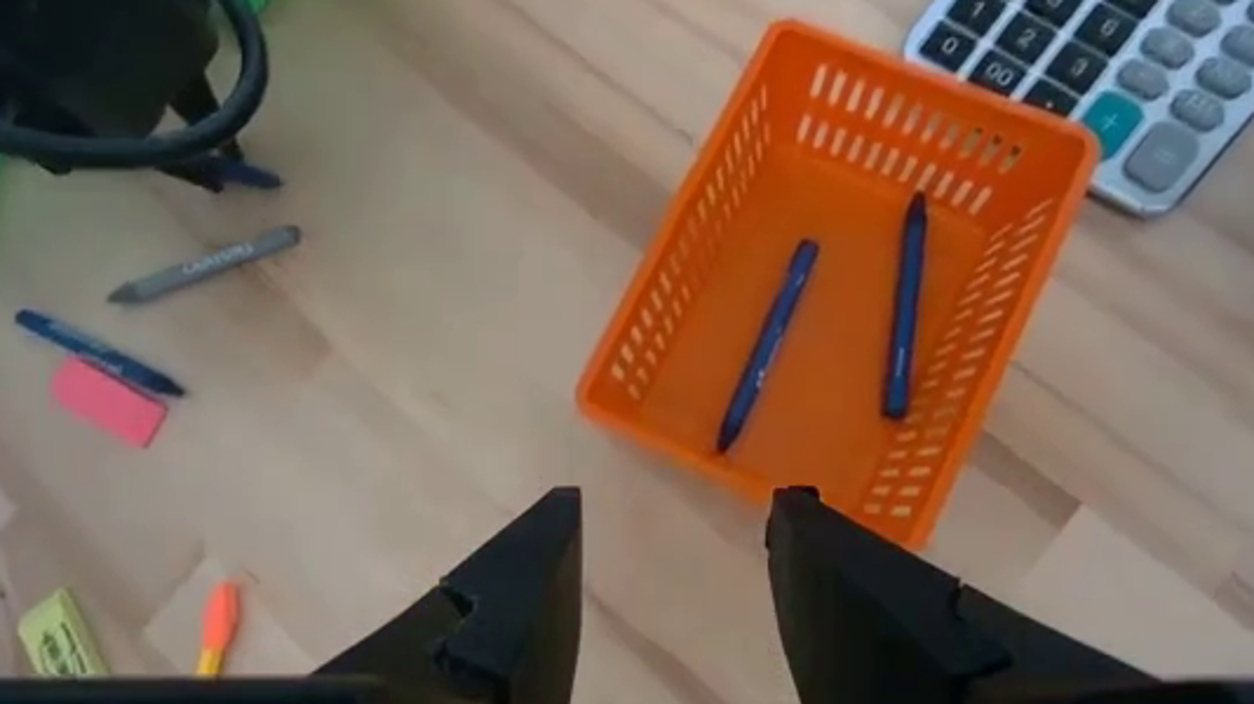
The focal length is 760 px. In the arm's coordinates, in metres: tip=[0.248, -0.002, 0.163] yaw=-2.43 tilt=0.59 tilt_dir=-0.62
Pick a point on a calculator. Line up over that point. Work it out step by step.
Calculator: pixel (1128, 66)
Spot straight below the gripper: (717, 539)
Offset right in the picture: about 0.156 m
Offset up in the picture: about 0.172 m
Picture right, in the arm's axes = (cos(yaw), sin(yaw)) = (cos(-2.43), sin(-2.43)) = (-0.757, -0.653)
Picture up, in the arm's axes = (-sin(yaw), cos(yaw)) = (0.653, -0.757)
Move = offset right * picture right + offset up * picture up = 0.156 * (-0.757, -0.653) + 0.172 * (0.653, -0.757) = (-0.006, -0.232) m
Target = tip + move = (0.248, -0.002) + (-0.006, -0.232) = (0.242, -0.234) m
Distance to move = sqrt((-0.006)^2 + (-0.232)^2) = 0.232 m
Lined up before moving (within 0.02 m)? 0.232 >= 0.02, so no
